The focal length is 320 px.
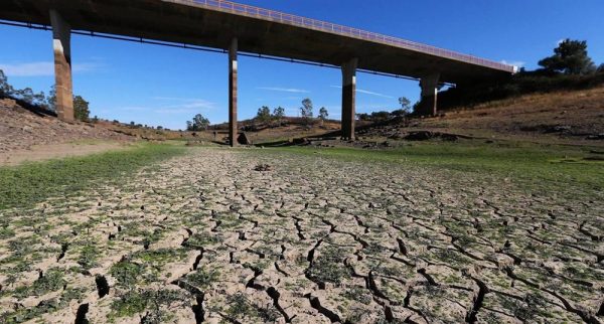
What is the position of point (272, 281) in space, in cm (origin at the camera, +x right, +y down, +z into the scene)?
(-24, 98, 264)

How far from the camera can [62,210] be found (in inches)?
173

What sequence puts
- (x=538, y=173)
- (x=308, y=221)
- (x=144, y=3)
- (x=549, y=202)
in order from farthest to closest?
(x=144, y=3)
(x=538, y=173)
(x=549, y=202)
(x=308, y=221)

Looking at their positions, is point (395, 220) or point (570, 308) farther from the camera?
point (395, 220)

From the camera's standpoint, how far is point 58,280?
2.50 meters

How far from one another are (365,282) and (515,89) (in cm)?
4918

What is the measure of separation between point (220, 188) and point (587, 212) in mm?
6283

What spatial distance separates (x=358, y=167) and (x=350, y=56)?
26537 mm

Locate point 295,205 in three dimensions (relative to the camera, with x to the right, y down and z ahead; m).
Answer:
(-0.11, 0.71, 5.22)

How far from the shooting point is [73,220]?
4004mm

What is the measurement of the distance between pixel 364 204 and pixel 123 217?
11.8ft

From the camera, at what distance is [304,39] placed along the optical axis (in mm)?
30359

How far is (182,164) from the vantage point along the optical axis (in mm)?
10609

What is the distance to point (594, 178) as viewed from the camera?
8.62 m

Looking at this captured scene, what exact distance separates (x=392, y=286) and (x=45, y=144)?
1878cm

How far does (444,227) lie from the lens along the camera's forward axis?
4211mm

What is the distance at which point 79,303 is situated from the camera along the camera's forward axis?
86.7 inches

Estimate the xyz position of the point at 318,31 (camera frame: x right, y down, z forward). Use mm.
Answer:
(1473, -11564, 28609)

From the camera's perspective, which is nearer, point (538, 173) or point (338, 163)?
point (538, 173)

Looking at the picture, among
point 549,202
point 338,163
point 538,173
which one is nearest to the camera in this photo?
point 549,202

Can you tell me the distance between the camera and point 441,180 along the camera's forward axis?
328 inches

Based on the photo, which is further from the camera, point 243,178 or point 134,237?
point 243,178

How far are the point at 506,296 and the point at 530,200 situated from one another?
170 inches
